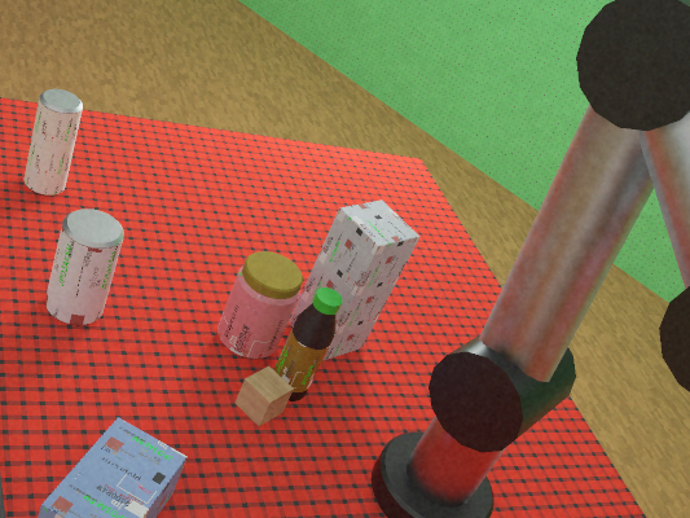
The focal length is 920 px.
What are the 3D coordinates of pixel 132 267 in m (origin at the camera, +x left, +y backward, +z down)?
(0.266, -1.140, 0.010)

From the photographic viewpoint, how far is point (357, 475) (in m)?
1.007

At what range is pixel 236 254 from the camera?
4.064ft

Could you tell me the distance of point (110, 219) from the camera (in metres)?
0.999

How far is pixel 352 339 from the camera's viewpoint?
1147 millimetres

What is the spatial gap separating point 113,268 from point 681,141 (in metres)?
0.598

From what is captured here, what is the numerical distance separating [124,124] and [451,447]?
750 millimetres

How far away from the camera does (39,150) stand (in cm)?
114.5

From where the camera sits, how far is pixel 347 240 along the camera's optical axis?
3.487 ft

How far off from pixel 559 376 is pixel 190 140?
2.462 ft

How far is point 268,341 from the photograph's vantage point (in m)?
1.073

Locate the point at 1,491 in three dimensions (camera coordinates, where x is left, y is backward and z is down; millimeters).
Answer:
(312, -820, 211)

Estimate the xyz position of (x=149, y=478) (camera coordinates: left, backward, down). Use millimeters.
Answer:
(178, -827, 200)

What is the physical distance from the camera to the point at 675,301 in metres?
0.686

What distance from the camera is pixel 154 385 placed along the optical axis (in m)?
1.001
